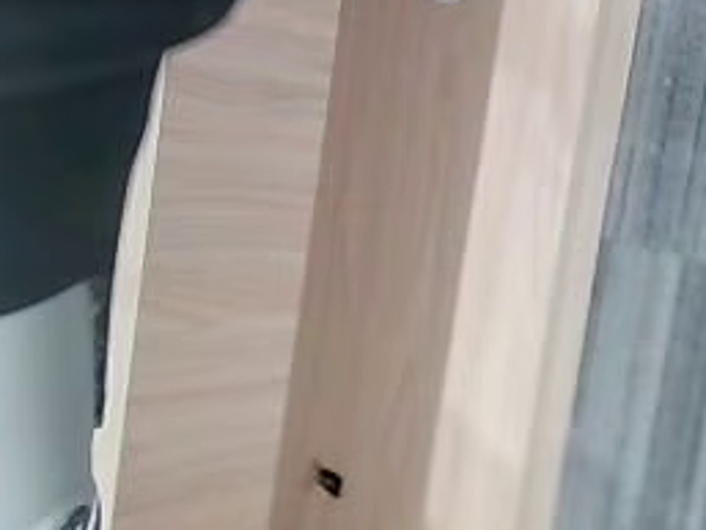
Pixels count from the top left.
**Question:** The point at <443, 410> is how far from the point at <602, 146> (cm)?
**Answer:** 29.2 centimeters

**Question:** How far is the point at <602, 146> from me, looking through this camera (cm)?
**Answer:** 76.7 centimeters

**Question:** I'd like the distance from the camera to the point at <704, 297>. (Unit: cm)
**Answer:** 71.9 centimeters

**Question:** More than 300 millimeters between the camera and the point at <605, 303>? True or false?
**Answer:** true

